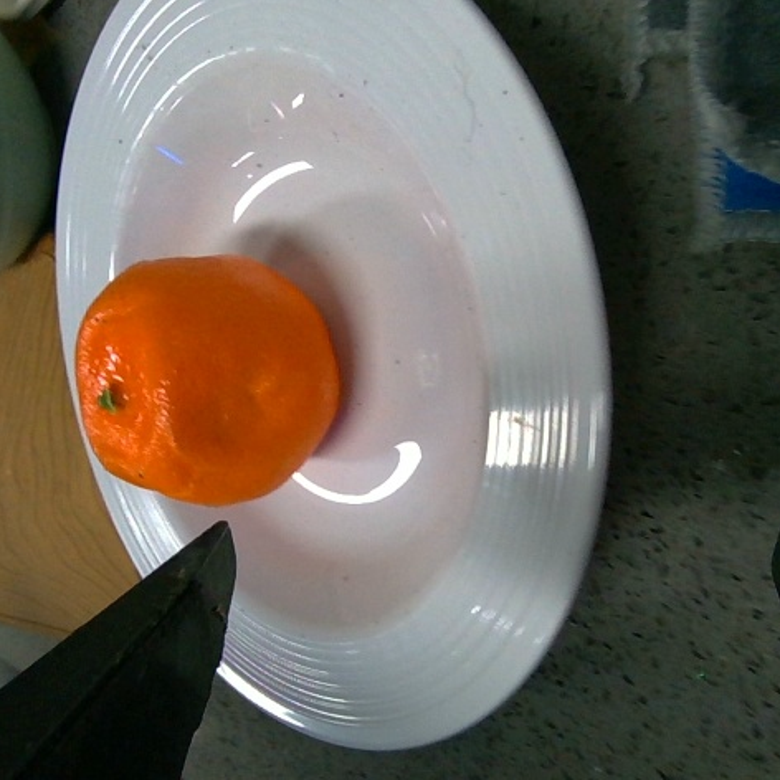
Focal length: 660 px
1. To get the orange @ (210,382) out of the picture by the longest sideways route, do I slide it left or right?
Right.
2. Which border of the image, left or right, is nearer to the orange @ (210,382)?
Left.
